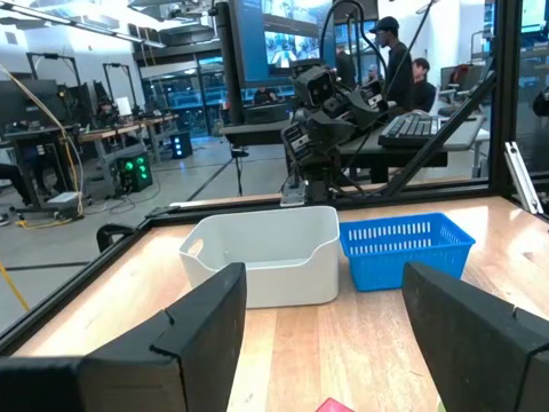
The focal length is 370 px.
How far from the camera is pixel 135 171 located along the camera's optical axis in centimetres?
467.6

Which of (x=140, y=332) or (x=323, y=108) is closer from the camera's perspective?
(x=140, y=332)

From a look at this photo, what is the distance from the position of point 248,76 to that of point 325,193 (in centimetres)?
54.2

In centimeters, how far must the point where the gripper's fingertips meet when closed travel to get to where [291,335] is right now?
30.5

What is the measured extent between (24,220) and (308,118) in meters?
4.369

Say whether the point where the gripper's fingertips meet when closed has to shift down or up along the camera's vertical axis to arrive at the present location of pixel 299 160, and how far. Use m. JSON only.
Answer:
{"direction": "up", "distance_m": 0.091}

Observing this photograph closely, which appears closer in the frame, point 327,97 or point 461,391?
point 461,391

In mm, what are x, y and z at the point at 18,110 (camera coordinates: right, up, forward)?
(-2543, 951, 3767)

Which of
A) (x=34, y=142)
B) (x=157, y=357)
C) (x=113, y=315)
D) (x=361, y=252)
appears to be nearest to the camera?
(x=157, y=357)

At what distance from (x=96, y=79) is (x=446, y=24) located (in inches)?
173.43

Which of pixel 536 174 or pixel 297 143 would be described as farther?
pixel 536 174

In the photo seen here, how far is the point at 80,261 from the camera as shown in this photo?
2861mm

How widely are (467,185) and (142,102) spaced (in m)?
5.277

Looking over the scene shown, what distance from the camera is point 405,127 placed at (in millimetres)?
1027

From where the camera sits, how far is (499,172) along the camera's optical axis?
0.700 metres

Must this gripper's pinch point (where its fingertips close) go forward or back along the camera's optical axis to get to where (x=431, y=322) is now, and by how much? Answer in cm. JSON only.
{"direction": "back", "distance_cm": 2.2}

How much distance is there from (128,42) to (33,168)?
7.639 feet

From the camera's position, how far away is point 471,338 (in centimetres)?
7.1

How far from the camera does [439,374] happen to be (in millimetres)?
84

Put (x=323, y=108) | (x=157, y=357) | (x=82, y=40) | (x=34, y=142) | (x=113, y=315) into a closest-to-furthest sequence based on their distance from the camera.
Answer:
(x=157, y=357), (x=113, y=315), (x=323, y=108), (x=34, y=142), (x=82, y=40)

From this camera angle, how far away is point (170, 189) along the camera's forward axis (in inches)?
181.60

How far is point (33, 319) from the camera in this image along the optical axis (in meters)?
0.468

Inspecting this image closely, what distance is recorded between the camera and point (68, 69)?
15.561 ft

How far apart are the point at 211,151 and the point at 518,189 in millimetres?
5321

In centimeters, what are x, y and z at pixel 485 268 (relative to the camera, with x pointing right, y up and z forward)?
(27.2, -8.0, 46.3)

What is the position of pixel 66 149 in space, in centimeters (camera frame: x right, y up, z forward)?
(-216.3, 59.0, 393.6)

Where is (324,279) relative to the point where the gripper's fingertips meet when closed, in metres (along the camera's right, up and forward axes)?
(0.043, -0.065, 0.314)
